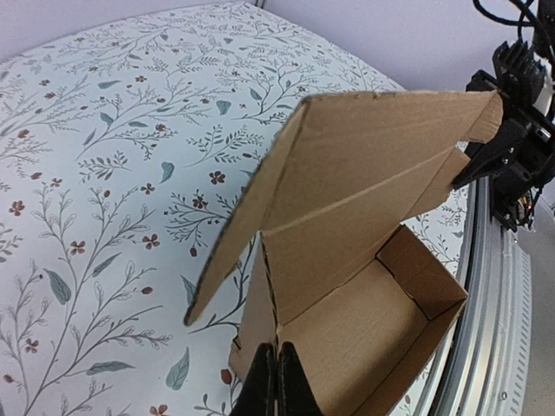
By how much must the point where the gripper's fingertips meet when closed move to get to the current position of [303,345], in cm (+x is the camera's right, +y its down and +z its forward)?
(2.1, 5.3, 11.1)

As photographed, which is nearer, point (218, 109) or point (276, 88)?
point (218, 109)

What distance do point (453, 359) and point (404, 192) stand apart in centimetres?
21.2

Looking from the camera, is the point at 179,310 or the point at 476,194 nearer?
the point at 179,310

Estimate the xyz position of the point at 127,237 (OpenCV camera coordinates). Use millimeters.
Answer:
(-120, 27, 219)

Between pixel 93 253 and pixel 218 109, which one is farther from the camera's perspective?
pixel 218 109

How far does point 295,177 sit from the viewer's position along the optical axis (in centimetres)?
7.7

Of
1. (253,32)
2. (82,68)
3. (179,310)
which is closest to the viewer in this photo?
(179,310)

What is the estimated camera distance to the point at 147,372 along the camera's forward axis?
6.50 inches

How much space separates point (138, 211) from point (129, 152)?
73 millimetres

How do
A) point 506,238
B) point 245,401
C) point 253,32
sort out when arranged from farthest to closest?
point 253,32 > point 506,238 > point 245,401

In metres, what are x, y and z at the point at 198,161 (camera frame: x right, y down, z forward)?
(-0.078, -0.042, 0.291)

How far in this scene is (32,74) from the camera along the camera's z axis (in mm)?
298

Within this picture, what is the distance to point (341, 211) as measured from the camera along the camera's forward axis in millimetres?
117

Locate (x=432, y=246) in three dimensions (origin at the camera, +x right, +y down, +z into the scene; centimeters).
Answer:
(18.8, 5.1, 31.7)

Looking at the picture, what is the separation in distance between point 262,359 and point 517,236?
1.778 feet

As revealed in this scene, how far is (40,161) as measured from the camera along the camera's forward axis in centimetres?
23.0

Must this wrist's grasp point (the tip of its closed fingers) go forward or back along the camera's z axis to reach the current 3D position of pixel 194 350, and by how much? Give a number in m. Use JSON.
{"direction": "forward", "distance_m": 0.092}

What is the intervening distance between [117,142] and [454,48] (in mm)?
700

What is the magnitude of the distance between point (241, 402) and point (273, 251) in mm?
55

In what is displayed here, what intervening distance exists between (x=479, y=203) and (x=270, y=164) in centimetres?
49.5

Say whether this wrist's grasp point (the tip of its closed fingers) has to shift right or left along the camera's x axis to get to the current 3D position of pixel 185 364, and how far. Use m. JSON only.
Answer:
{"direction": "left", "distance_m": 0.062}

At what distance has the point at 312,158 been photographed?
0.075 m

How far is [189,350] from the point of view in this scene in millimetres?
184

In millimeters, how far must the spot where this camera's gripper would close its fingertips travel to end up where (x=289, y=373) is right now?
21

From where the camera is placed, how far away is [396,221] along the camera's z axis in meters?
0.210

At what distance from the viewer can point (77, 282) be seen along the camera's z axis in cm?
18.4
